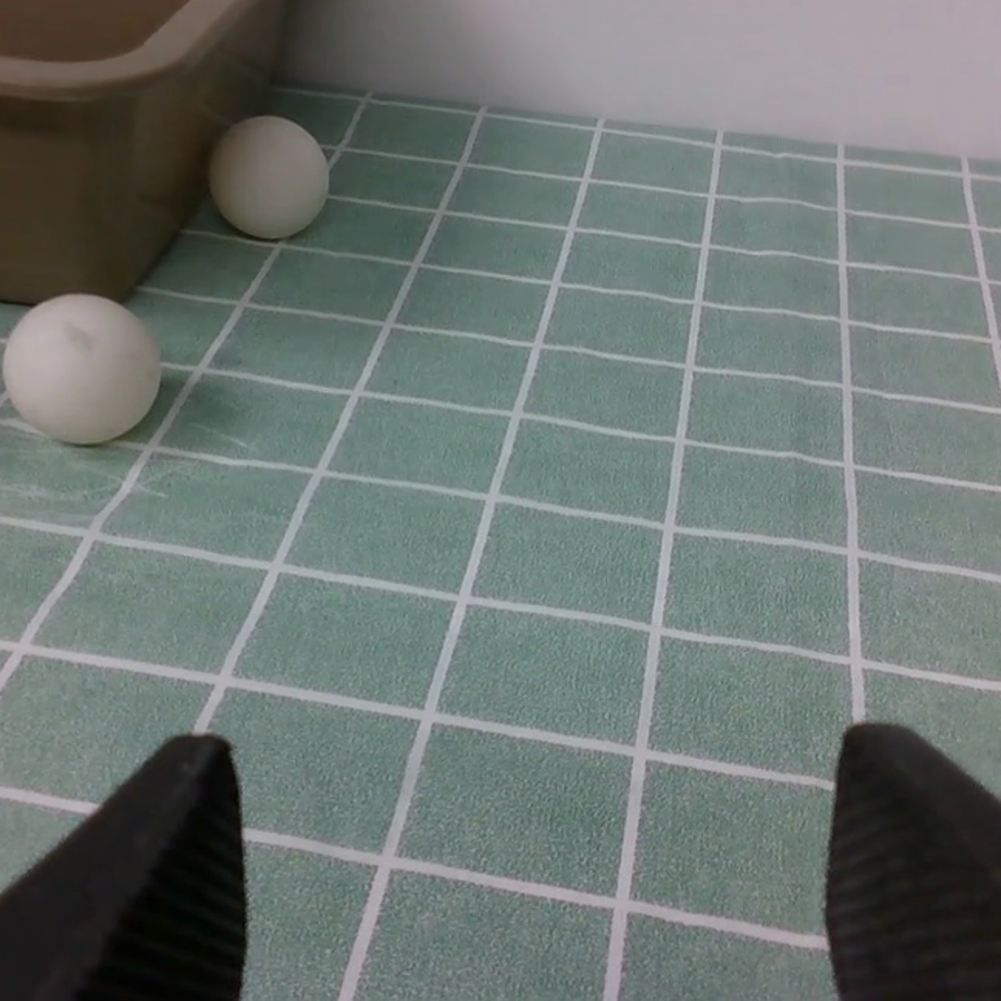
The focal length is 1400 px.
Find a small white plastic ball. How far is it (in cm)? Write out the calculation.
Position in the image: (84, 357)
Edge pixels: (15, 325), (145, 411)
Size in the image = sqrt((145 - 15)^2 + (411 - 325)^2) = 156 px
Physical size: about 3.9 cm
Depth = focal length * physical size / size in the image = 1400 * 3.9 / 156 = 35.0 cm
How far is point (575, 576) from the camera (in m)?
0.341
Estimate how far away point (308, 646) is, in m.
0.318
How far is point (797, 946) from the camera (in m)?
0.263
